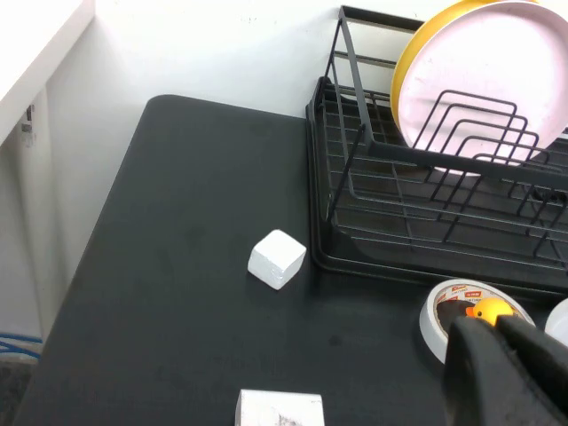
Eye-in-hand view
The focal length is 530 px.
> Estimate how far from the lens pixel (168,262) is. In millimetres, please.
463 millimetres
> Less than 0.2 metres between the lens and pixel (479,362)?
yep
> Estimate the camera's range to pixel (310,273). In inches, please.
19.2 inches
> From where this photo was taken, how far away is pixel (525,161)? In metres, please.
0.608 metres
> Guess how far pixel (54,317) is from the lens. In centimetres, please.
98.3 centimetres
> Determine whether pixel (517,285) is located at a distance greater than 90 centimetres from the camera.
nope
